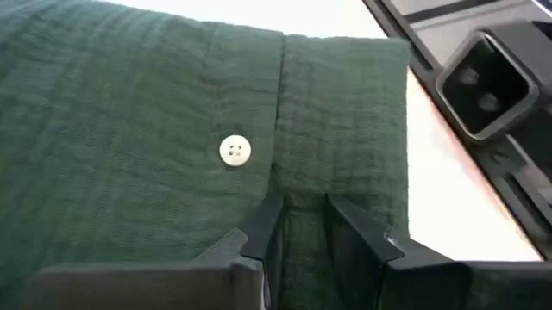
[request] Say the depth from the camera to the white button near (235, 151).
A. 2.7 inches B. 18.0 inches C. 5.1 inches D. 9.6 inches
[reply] C. 5.1 inches
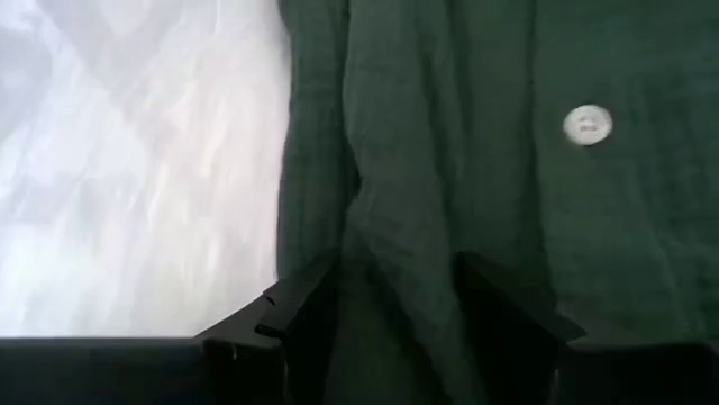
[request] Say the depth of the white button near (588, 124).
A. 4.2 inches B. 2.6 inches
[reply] A. 4.2 inches
